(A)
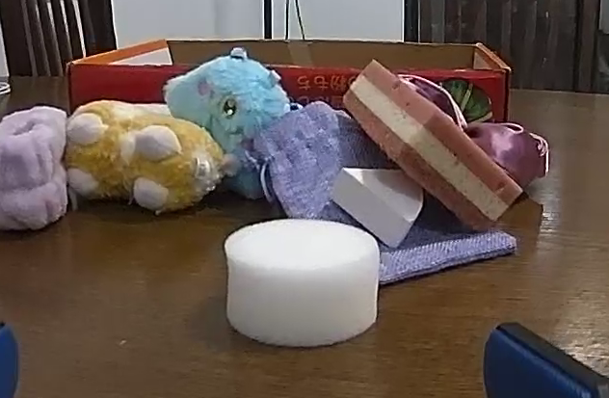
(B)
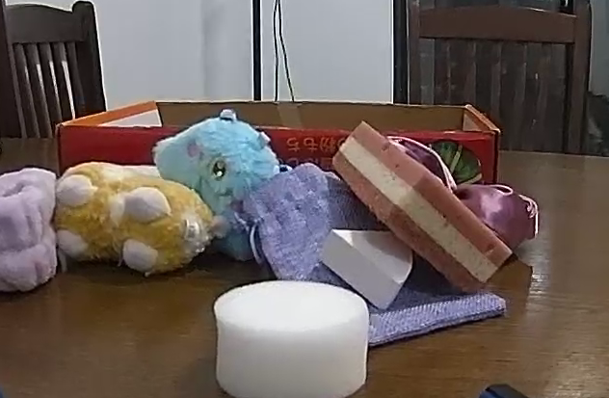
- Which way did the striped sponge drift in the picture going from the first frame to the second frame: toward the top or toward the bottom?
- toward the bottom
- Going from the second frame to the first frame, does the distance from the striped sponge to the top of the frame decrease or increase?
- decrease
